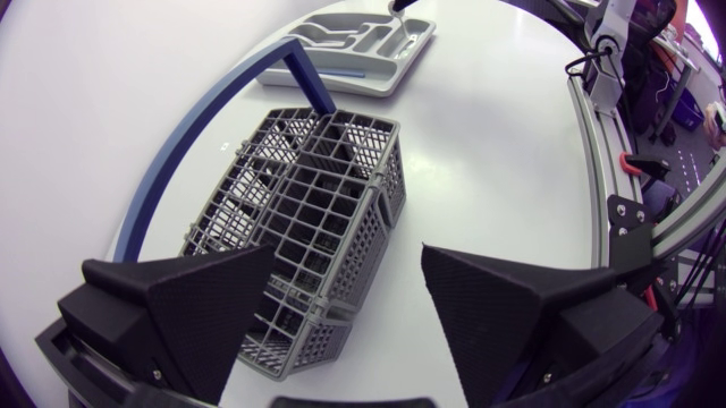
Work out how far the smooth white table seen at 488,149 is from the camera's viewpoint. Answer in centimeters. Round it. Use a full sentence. The camera sees the smooth white table seen at 488,149 at a depth of 31 cm.
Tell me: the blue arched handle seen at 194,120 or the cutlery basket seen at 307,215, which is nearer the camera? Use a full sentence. Comparing the blue arched handle seen at 194,120 with the cutlery basket seen at 307,215, the nearer to the camera is the blue arched handle.
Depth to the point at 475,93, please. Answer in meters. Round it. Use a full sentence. In this image, the depth of the point at 475,93 is roughly 0.37 m.
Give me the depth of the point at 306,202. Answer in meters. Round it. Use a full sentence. The estimated depth of the point at 306,202 from the camera is 0.19 m.
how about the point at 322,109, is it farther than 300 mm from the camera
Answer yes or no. no
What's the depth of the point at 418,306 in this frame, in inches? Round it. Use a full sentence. Looking through the camera, the point at 418,306 is about 9 in away.
